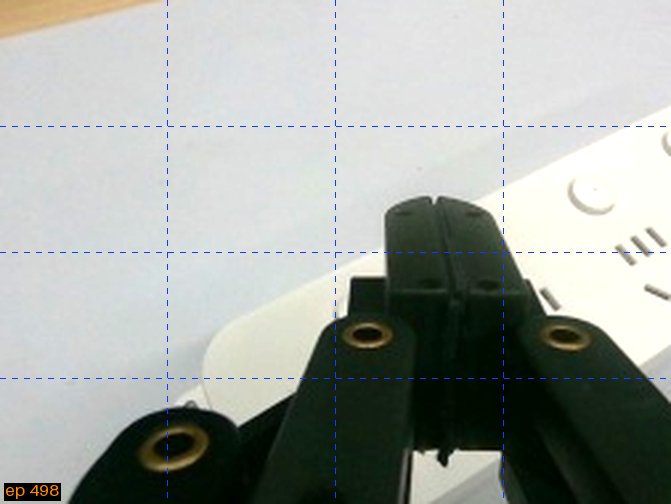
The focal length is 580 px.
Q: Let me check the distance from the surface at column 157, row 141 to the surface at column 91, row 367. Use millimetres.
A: 95 millimetres
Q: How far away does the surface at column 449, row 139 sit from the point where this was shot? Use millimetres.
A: 233 millimetres
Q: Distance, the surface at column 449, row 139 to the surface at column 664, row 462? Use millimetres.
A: 193 millimetres
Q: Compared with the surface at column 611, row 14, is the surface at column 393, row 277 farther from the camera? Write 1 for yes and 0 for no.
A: 0
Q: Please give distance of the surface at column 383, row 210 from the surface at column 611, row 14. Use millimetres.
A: 164 millimetres
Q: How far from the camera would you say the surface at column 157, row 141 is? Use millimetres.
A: 239 millimetres
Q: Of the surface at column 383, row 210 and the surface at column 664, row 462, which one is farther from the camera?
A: The surface at column 383, row 210
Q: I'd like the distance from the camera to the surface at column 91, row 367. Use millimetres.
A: 190 millimetres
